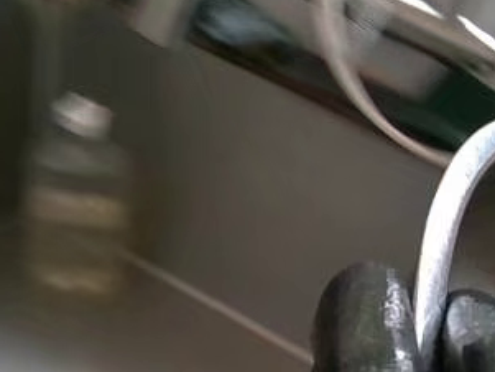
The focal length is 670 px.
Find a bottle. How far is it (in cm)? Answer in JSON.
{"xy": [78, 180], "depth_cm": 51.7}
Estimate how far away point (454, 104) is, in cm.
47.2
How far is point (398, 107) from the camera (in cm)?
46.5
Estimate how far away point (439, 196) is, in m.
0.108
